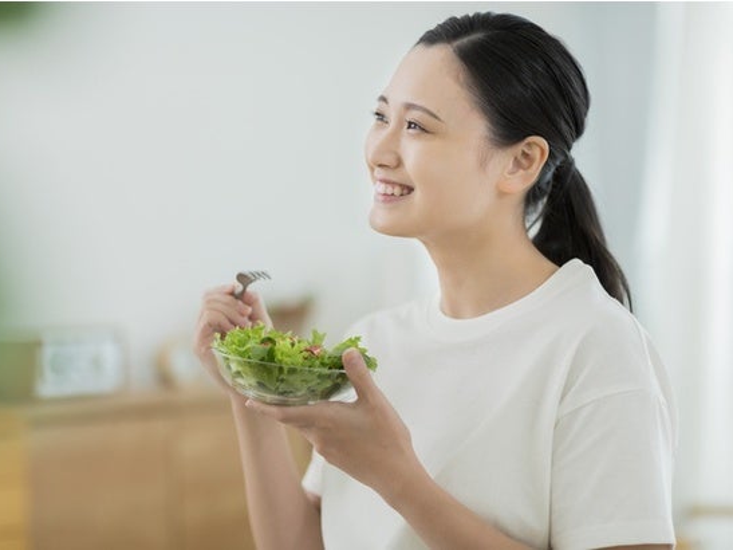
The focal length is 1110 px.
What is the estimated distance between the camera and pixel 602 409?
130cm

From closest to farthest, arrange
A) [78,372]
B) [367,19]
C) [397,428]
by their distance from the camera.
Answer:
1. [397,428]
2. [78,372]
3. [367,19]

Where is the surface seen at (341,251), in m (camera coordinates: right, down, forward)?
(-0.10, -0.09, 4.42)

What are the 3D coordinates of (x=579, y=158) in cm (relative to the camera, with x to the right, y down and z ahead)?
(76, -42, 399)

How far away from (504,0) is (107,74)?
4.87 ft

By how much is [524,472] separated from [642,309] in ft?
8.68

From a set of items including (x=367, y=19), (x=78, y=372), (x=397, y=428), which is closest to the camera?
(x=397, y=428)

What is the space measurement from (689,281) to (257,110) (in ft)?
5.57

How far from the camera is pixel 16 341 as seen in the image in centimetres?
365

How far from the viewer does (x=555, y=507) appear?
1.33m

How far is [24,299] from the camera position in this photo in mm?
3825

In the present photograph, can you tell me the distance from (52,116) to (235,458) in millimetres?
1348

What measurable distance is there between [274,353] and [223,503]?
107 inches

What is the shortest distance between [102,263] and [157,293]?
0.76 ft

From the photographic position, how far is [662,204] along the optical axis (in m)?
3.87

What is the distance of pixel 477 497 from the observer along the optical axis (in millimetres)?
1378

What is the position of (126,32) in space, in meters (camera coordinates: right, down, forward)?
(-0.86, -0.87, 3.97)

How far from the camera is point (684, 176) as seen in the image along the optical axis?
12.5 feet

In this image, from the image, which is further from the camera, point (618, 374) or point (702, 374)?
point (702, 374)

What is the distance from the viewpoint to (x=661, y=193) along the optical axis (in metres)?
3.88

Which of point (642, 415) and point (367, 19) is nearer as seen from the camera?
point (642, 415)

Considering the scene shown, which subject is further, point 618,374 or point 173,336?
point 173,336

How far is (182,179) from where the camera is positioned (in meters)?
4.08
